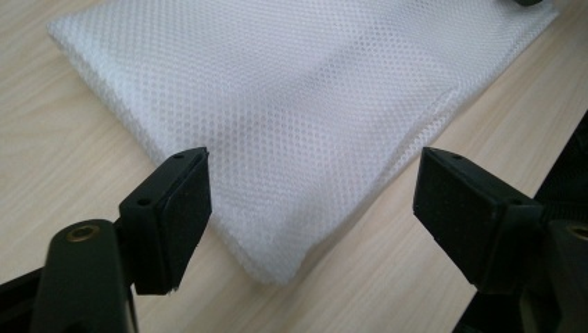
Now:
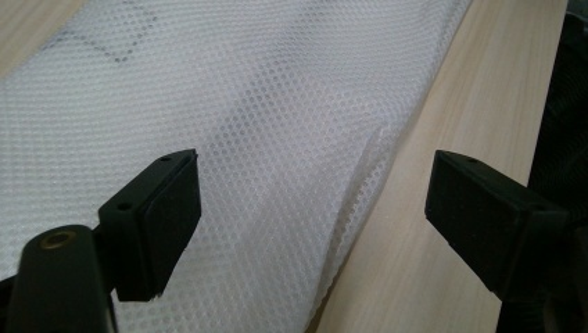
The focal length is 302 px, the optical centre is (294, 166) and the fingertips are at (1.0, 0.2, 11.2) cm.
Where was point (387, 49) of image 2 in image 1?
[469, 43]
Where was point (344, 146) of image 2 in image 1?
[421, 94]
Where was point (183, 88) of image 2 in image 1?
[312, 20]
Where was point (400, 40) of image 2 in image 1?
[479, 40]
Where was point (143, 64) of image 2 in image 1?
out of view
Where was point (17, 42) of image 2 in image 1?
out of view
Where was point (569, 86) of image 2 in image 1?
out of view
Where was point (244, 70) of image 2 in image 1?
[362, 22]
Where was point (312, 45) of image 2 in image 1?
[415, 21]
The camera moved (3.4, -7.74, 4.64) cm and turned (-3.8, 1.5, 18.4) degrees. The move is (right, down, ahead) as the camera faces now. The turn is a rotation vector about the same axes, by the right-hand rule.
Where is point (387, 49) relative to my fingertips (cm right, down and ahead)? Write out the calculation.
In image 1: (469, 43)
Lens distortion: small
Without the rotation = (469, 43) rotated by (3.8, -1.5, -18.4) degrees = (413, -28)
Disparity in y = -28 - 49 = -77 px
Pixels from centre = -28 - 166 = -194 px
Depth = (focal length * move down - pixels from centre * move ahead) / disparity = (302 * (-7.74) - (-194) * 4.64) / (-77) = (-2337.48 - (-900.16)) / (-77) = -1437.32 / (-77) = 18.7 cm
Right of the camera = (x - centre x) * depth / focal length = (387 - 294) * 18.7 / 302 = 5.8 cm
Down from the camera = (y - centre y) * depth / focal length = (49 - 166) * 18.7 / 302 = -7.2 cm
Offset = (right, down, depth) - fingertips = (5.8, -7.2, 18.7) - (1.0, 0.2, 11.2) = (4.8, -7.4, 7.5) cm
Between the fingers? no
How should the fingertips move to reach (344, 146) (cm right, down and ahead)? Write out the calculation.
In image 1: (421, 94)
Lens distortion: small
Without the rotation = (421, 94) rotated by (3.8, -1.5, -18.4) degrees = (382, 38)
Disparity in y = 38 - 146 = -108 px
Pixels from centre = 38 - 166 = -128 px
Depth = (focal length * move down - pixels from centre * move ahead) / disparity = (302 * (-7.74) - (-128) * 4.64) / (-108) = (-2337.48 - (-593.92)) / (-108) = -1743.56 / (-108) = 16.1 cm
Right of the camera = (x - centre x) * depth / focal length = (344 - 294) * 16.1 / 302 = 2.7 cm
Down from the camera = (y - centre y) * depth / focal length = (146 - 166) * 16.1 / 302 = -1.1 cm
Offset = (right, down, depth) - fingertips = (2.7, -1.1, 16.1) - (1.0, 0.2, 11.2) = (1.7, -1.3, 4.9) cm
Between the fingers? no
